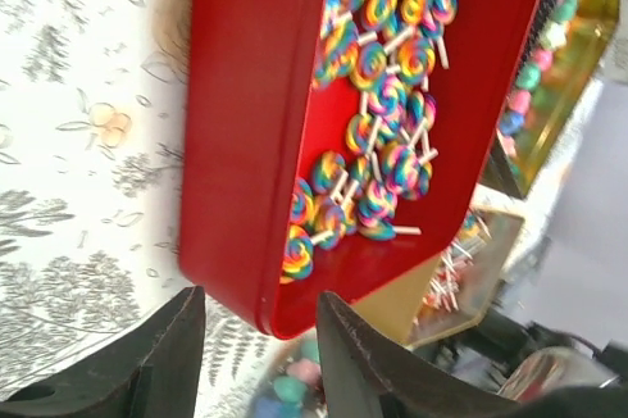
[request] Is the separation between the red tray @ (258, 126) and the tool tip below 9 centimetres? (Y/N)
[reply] Y
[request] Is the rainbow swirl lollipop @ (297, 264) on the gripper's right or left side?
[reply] Right, that's it.
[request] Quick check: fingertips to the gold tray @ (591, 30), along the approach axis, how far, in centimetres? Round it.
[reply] Approx. 33 centimetres.
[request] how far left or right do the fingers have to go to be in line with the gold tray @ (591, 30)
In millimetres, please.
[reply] Just about 282 millimetres right.
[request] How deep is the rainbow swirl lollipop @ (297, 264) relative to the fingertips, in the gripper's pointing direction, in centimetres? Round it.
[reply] It's 7 centimetres.
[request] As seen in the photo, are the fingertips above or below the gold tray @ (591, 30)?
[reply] In the photo, the fingertips are below the gold tray @ (591, 30).
